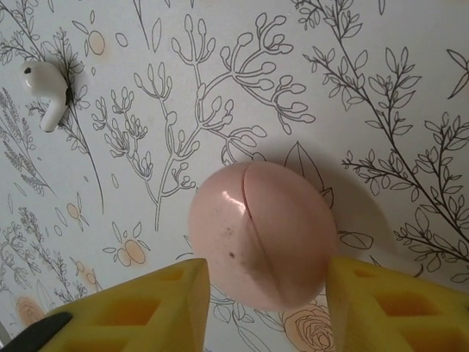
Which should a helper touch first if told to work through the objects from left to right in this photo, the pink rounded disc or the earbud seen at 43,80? the earbud
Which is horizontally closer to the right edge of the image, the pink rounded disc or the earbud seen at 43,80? the pink rounded disc
